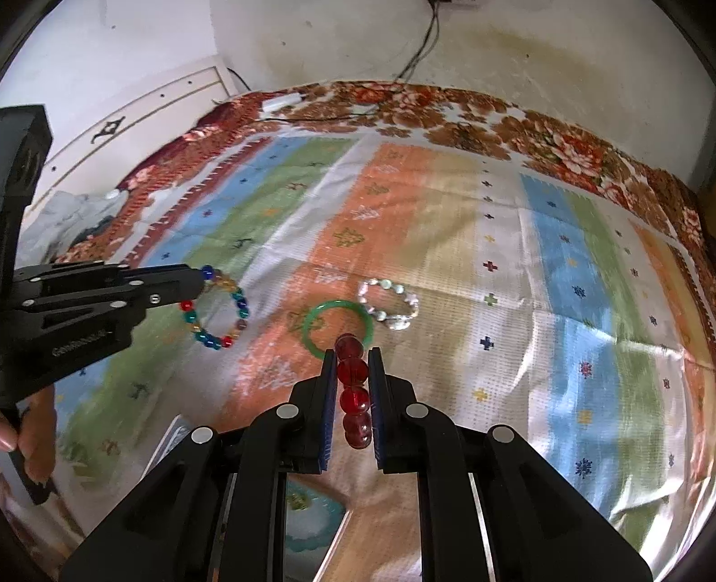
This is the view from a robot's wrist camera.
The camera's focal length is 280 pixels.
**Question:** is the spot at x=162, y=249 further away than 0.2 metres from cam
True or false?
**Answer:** true

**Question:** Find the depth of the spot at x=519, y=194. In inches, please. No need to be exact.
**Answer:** about 17 inches

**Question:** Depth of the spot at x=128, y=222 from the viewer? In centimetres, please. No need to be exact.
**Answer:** about 45 centimetres

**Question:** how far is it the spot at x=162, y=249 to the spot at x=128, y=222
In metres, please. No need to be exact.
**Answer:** about 0.21 metres

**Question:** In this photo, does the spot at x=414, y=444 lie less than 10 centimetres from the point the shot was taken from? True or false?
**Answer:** true

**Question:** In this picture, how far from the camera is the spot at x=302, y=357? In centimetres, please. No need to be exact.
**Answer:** about 26 centimetres

